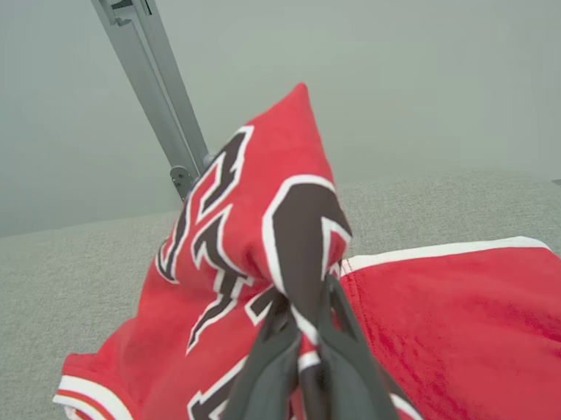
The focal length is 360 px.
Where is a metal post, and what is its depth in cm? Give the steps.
Location: (149, 89)
Opposite edges: (136, 96), (180, 76)
Apparent size = √((180 - 136)² + (96 - 76)²) = 48 px
Physical size ≈ 7.6 cm
Depth = focal length × physical size / apparent size = 360 × 7.6 / 48 = 57.0 cm
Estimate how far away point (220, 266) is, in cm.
11.2
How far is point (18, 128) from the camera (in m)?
0.572
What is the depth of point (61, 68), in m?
0.513
